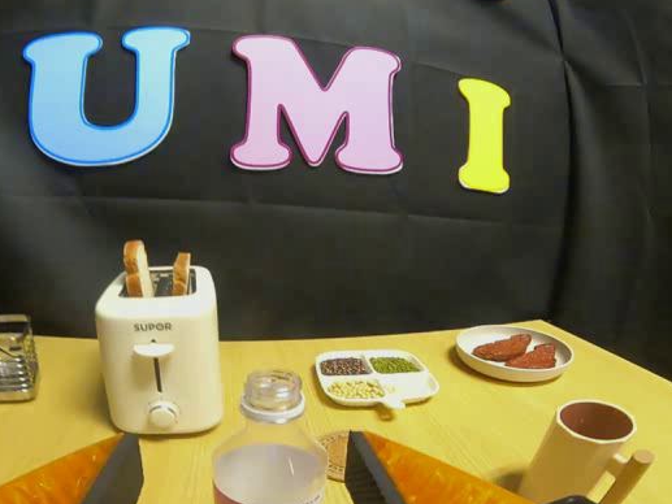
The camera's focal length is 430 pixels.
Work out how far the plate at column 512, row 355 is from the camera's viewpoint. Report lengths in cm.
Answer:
62.7 cm, roughly.
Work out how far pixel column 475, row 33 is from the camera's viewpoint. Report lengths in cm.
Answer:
94.9 cm, roughly.
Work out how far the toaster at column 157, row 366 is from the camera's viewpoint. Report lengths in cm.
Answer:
35.3 cm, roughly.
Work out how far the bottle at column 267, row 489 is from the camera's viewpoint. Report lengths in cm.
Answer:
16.7 cm, roughly.
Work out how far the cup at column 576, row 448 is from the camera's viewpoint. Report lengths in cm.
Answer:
26.6 cm, roughly.
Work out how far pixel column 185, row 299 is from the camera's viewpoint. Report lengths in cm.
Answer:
38.2 cm, roughly.
